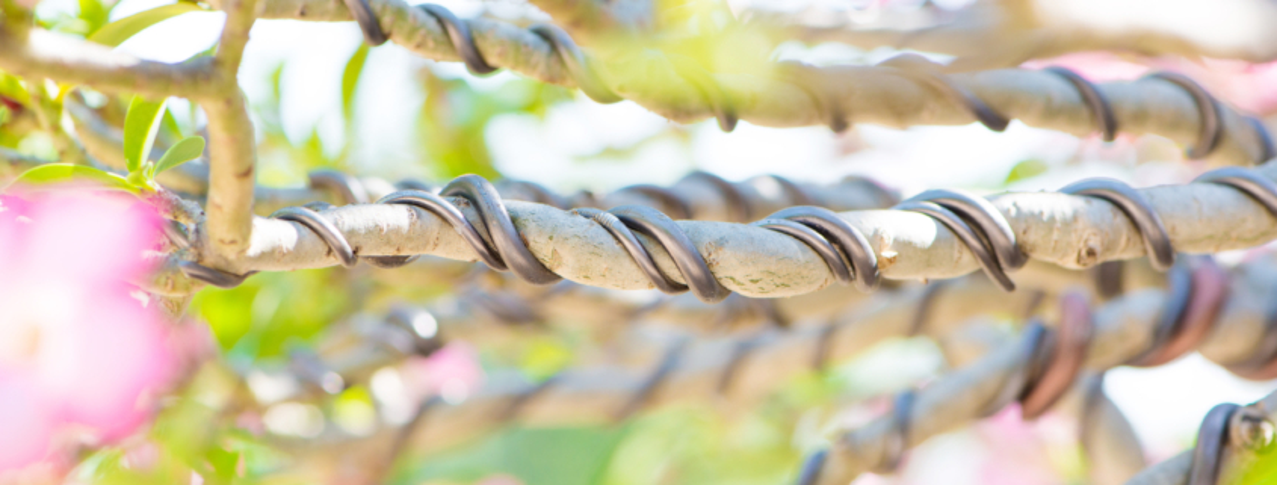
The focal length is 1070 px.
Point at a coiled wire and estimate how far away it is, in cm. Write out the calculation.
Pixel: (973, 230)
Opposite edges: (927, 191), (1022, 266)
Size in the image = √((1022 - 927)² + (266 - 191)²) = 121 px
Actual size ≈ 2.6 cm
Depth = focal length × actual size / size in the image = 1070 × 2.6 / 121 = 23.0 cm
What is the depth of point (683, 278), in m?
0.206
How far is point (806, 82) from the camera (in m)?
0.290
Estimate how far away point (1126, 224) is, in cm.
24.0
